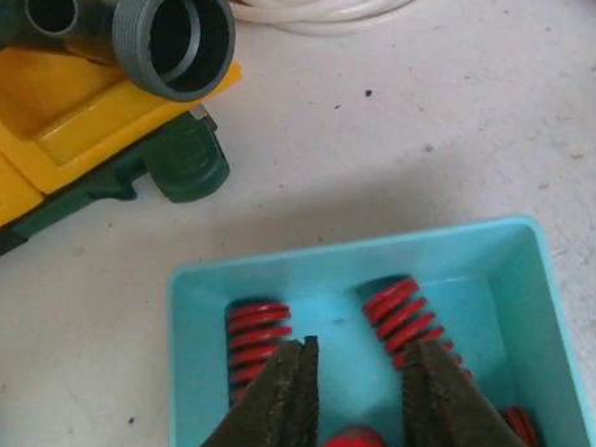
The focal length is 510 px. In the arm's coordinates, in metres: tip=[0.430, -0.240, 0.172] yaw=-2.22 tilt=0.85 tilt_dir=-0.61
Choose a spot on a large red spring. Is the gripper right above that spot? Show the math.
Large red spring: pixel (257, 328)
Spot straight below the gripper: (389, 391)
Gap right in the picture ≈ -0.058 m
Gap up in the picture ≈ 0.026 m
Picture right, in the arm's axes = (cos(yaw), sin(yaw)) = (cos(-2.22), sin(-2.22)) = (-0.605, -0.797)
Picture up, in the arm's axes = (-sin(yaw), cos(yaw)) = (0.797, -0.605)
Move = gap right × picture right + gap up × picture up = -0.058 × (-0.605, -0.797) + 0.026 × (0.797, -0.605) = (0.056, 0.030) m
Target = tip + move = (0.430, -0.240) + (0.056, 0.030) = (0.486, -0.210) m
Length of the move = √(0.056² + 0.030²) = 0.064 m
Lined up (within 0.02 m)? 0.064 ≥ 0.02, so no
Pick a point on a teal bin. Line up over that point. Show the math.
Teal bin: pixel (484, 274)
Spot straight below the gripper: (389, 391)
Gap right in the picture ≈ 0.047 m
Gap up in the picture ≈ 0.052 m
Picture right, in the arm's axes = (cos(yaw), sin(yaw)) = (cos(-2.22), sin(-2.22)) = (-0.605, -0.797)
Picture up, in the arm's axes = (-sin(yaw), cos(yaw)) = (0.797, -0.605)
Move = gap right × picture right + gap up × picture up = 0.047 × (-0.605, -0.797) + 0.052 × (0.797, -0.605) = (0.013, -0.069) m
Target = tip + move = (0.430, -0.240) + (0.013, -0.069) = (0.443, -0.309) m
Length of the move = √(0.013² + (-0.069)²) = 0.070 m
Lined up before moving (within 0.02 m)? 0.070 ≥ 0.02, so no
